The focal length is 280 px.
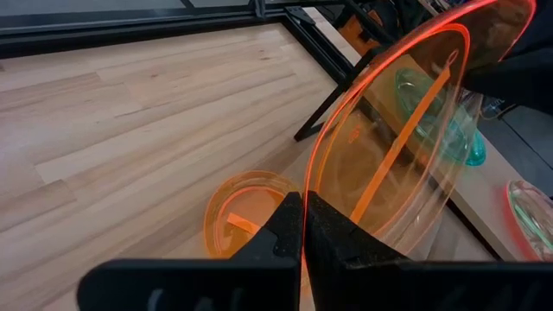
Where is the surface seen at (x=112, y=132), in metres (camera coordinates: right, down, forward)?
(-0.187, -0.029, 0.314)

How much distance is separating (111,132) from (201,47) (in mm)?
221

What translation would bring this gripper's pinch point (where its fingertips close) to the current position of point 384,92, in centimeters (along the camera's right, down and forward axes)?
(4.4, -5.2, 3.3)

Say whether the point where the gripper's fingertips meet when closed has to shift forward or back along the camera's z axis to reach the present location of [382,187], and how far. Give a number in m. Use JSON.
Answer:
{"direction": "forward", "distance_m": 0.052}

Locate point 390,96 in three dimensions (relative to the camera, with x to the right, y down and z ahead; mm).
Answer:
(58, -32, 145)

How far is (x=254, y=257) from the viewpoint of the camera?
0.194ft

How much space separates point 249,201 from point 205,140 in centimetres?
10.0

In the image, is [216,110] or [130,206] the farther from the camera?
[216,110]

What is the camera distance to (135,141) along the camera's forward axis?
0.322 metres

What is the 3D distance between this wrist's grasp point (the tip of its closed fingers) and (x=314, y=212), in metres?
0.024

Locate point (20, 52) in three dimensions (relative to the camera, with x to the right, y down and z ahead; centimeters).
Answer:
(-28.5, -11.7, 30.7)

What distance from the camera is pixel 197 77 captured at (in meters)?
0.420

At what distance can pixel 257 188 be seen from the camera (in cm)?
36.7

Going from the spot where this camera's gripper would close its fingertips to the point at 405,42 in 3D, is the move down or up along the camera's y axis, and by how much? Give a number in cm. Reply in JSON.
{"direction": "up", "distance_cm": 7.3}

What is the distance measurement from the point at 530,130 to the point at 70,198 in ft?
14.244

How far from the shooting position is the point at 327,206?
9.1 cm

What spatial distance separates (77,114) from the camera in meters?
0.305

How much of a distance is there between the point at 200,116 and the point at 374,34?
213.0 cm

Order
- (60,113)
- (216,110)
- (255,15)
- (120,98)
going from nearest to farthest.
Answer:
(60,113), (120,98), (216,110), (255,15)

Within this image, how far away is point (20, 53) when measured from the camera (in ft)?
1.008

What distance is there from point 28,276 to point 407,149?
0.298 meters

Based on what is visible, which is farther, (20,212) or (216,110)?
(216,110)

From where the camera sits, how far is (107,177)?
0.287 metres

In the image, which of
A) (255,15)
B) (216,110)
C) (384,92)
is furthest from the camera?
(255,15)

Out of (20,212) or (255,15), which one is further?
(255,15)

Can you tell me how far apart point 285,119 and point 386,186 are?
319 millimetres

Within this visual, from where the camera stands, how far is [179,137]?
352 millimetres
